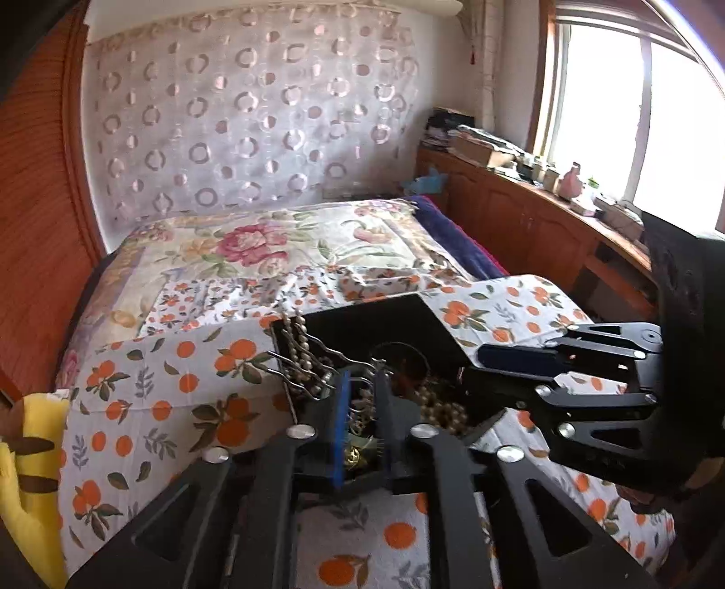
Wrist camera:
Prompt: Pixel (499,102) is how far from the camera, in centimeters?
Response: approximately 145.6 cm

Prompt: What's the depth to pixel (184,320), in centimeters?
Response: approximately 62.3 cm

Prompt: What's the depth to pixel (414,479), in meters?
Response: approximately 0.065 m

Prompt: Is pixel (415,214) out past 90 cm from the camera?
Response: yes

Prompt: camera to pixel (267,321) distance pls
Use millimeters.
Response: approximately 278 mm

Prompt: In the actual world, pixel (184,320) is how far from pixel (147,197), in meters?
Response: approximately 1.485 m

